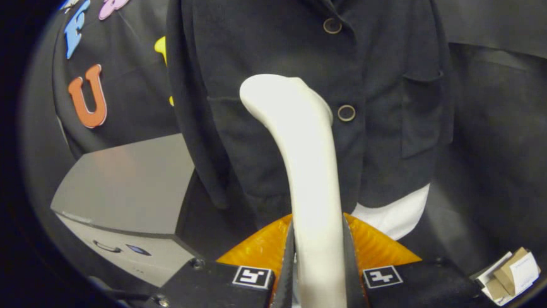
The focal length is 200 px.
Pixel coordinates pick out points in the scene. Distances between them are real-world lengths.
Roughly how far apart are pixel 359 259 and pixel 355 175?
187 mm

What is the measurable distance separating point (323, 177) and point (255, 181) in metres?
0.150

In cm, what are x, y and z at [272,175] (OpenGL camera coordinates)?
(-0.1, -3.0, -25.3)

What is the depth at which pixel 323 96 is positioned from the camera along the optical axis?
0.673 feet

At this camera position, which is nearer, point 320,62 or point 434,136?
point 320,62

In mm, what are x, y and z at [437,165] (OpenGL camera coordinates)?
(589, -64, -567)

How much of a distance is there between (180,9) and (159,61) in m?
0.524

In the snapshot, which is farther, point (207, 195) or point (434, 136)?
point (207, 195)

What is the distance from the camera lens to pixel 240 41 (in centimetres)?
18.2

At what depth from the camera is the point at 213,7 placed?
6.27 inches

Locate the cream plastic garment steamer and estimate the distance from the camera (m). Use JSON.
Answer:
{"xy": [308, 169], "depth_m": 0.122}

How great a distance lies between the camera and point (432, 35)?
16.6 cm

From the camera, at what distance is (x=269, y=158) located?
0.801 feet

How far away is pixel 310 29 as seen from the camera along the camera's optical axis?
0.567 feet

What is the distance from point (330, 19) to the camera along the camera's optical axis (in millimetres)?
164

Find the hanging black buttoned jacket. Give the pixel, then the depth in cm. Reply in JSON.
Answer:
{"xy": [267, 30], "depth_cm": 17.5}

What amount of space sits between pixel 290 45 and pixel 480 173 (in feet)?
2.170

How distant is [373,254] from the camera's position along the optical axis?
81 mm

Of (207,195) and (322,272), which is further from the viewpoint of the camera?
(207,195)
